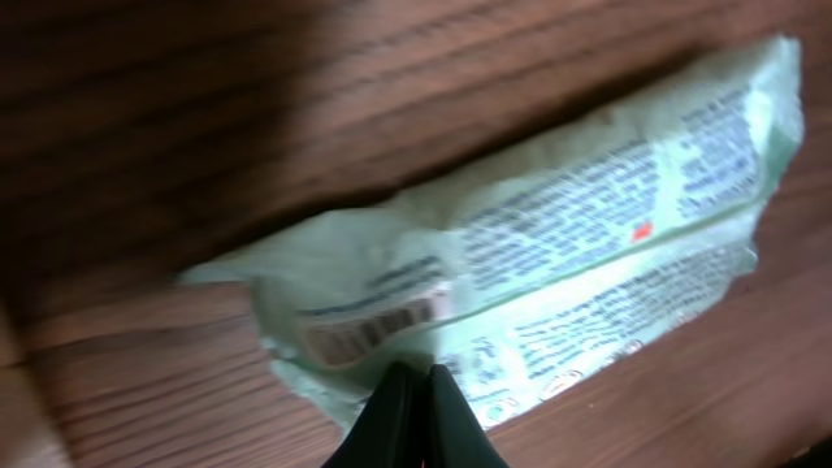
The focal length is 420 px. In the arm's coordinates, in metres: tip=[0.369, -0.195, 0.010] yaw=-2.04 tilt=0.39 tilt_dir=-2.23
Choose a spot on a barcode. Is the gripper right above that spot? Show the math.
Barcode: pixel (342, 342)
Where the gripper would land: (388, 333)
Error right in the image ≈ -0.014 m
Error up in the image ≈ 0.017 m (as if seen from straight overhead; perspective puts the point's pixel below the landing spot)
Image right, in the arm's axes = (cos(yaw), sin(yaw)) = (cos(-2.04), sin(-2.04)) = (-0.452, -0.892)
Image up, in the arm's axes = (-sin(yaw), cos(yaw)) = (0.892, -0.452)
Move = error right × image right + error up × image up = -0.014 × (-0.452, -0.892) + 0.017 × (0.892, -0.452) = (0.021, 0.005) m
New position = tip + move = (0.369, -0.195) + (0.021, 0.005) = (0.390, -0.190) m
Distance to move = √(0.021² + 0.005²) = 0.022 m
Lined up (within 0.02 m)? 0.022 ≥ 0.02, so no
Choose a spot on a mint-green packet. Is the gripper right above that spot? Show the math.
Mint-green packet: pixel (533, 261)
Where the gripper would land: (388, 333)
Error right in the image ≈ 0.024 m
Error up in the image ≈ 0.030 m
Image right, in the arm's axes = (cos(yaw), sin(yaw)) = (cos(-2.04), sin(-2.04)) = (-0.452, -0.892)
Image up, in the arm's axes = (-sin(yaw), cos(yaw)) = (0.892, -0.452)
Move = error right × image right + error up × image up = 0.024 × (-0.452, -0.892) + 0.030 × (0.892, -0.452) = (0.016, -0.035) m
New position = tip + move = (0.369, -0.195) + (0.016, -0.035) = (0.385, -0.230) m
Distance to move = √(0.016² + (-0.035)²) = 0.038 m
Lined up (within 0.02 m)? 0.038 ≥ 0.02, so no
